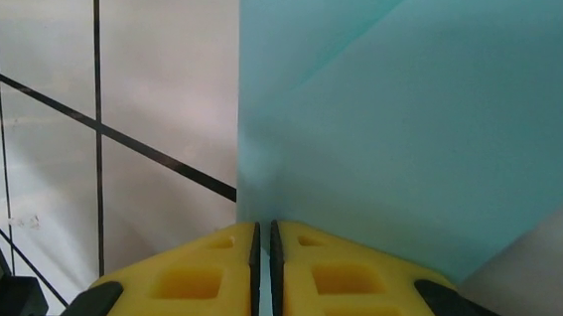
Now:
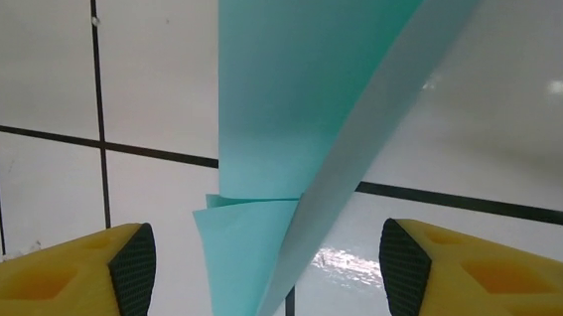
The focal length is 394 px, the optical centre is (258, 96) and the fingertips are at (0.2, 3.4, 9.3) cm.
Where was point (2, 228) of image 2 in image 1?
[8, 198]
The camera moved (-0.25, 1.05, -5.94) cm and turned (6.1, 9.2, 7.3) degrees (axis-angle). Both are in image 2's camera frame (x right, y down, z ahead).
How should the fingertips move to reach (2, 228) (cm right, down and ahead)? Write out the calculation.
Match in image 1: (8, 198)
Lens distortion: small
With the camera's turn undone = (8, 198) rotated by (-6.1, -9.2, -7.3) degrees = (-84, 302)
Parallax in x = -84 - 2 = -86 px
Pixels from centre = -84 - 258 = -342 px
Depth = (focal length * move right - pixels from centre * move ahead) / parallax = (394 * (-0.25) - (-342) * (-5.94)) / (-86) = (-98.5 - 2031.48) / (-86) = -2129.98 / (-86) = 24.8 cm
Right of the camera ≈ -16.4 cm
Down from the camera ≈ 8.4 cm
Offset = (right, down, depth) - fingertips = (-16.4, 8.4, 24.8) - (0.2, 3.4, 9.3) = (-16.6, 5.0, 15.5) cm
Between the fingers? no
